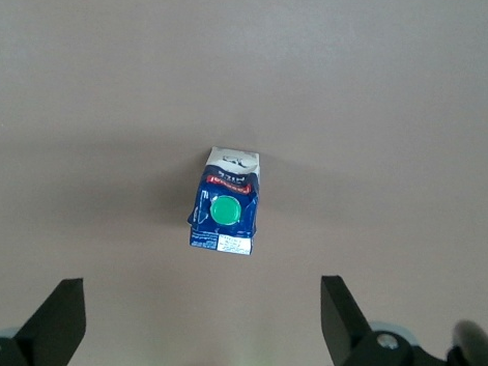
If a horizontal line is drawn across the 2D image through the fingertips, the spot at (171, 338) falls below it.
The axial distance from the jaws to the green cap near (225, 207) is 278 mm.
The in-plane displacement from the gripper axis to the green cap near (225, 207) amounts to 9 mm right and 51 mm down.
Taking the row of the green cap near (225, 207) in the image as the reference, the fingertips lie below it.
